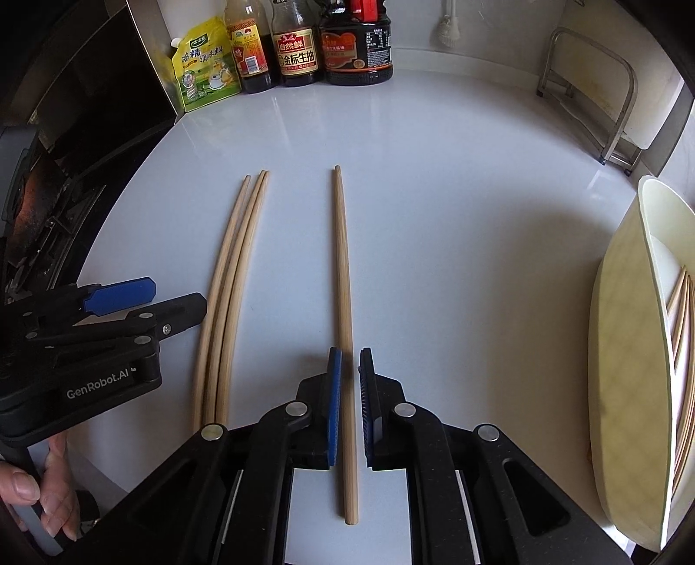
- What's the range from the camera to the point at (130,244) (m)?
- around 0.200 m
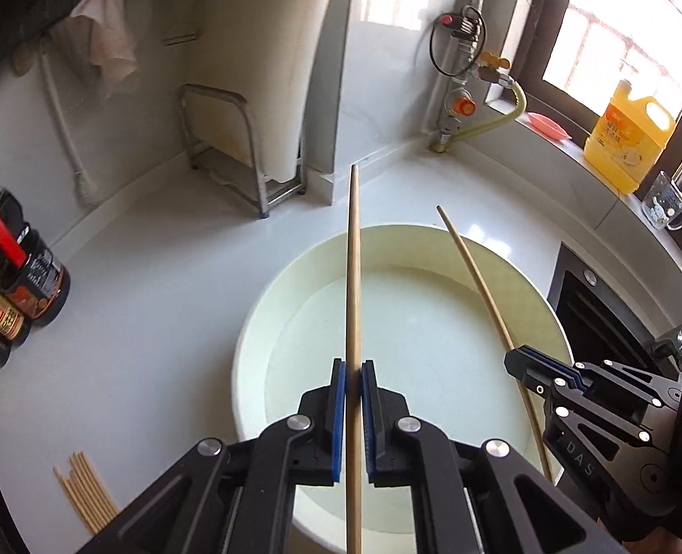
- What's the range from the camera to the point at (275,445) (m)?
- around 0.064 m
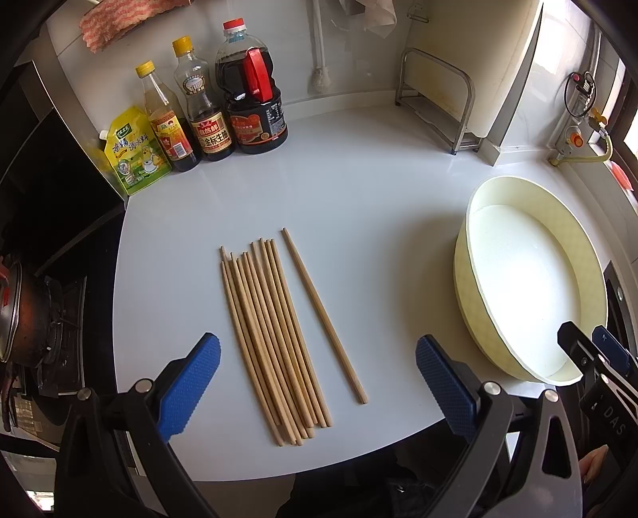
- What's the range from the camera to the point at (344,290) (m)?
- around 0.285 m
